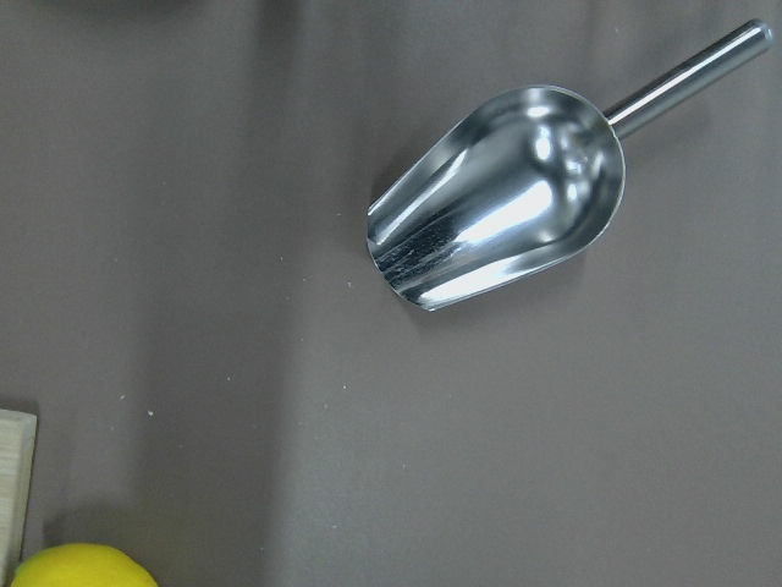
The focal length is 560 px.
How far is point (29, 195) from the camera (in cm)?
33.8
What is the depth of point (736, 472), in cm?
35.6
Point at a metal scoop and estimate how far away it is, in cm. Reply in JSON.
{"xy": [500, 228], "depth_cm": 32.5}
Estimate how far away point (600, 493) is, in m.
0.354
